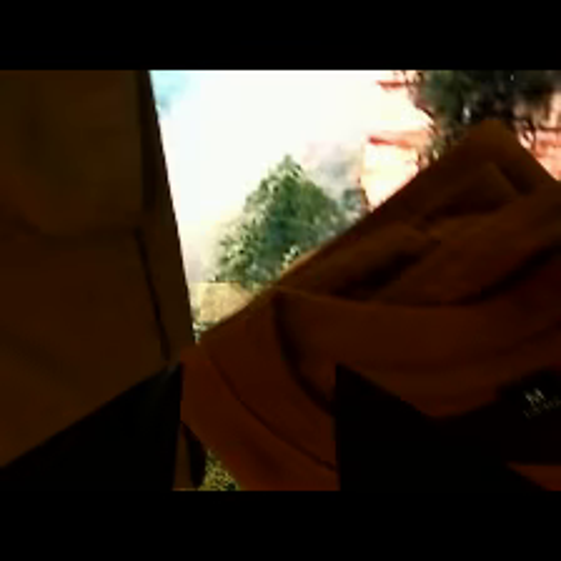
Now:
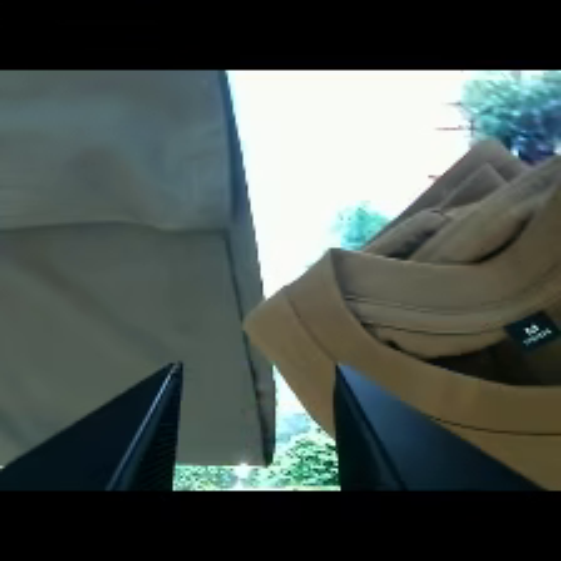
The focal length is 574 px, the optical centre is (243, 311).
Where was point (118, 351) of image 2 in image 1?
[18, 372]
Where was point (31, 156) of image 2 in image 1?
out of view
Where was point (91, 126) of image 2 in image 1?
out of view
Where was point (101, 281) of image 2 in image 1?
out of view
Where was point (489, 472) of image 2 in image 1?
on the gripper
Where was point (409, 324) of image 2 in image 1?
hidden
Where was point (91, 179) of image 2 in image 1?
out of view
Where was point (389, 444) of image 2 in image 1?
on the gripper
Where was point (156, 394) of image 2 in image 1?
on the gripper
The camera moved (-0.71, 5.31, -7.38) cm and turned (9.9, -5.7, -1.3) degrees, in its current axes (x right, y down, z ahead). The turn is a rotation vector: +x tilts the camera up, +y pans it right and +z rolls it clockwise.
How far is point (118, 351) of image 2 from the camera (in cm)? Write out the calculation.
Match in image 1: (18, 372)
Lens distortion: small
Corrected for the turn = (18, 372) rotated by (-9.9, 5.7, 1.3) degrees = (73, 467)
Disparity in y = 467 - 351 = 116 px
Pixels from centre = 467 - 311 = 156 px
Depth = (focal length * move down - pixels from centre * move ahead) / disparity = (574 * 5.31 - 156 * (-7.38)) / 116 = (3047.94 - (-1151.28)) / 116 = 4199.22 / 116 = 36.2 cm
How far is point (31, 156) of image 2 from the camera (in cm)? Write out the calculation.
Match in image 1: out of view, so can't triangulate
Depth ≈ 33.5 cm
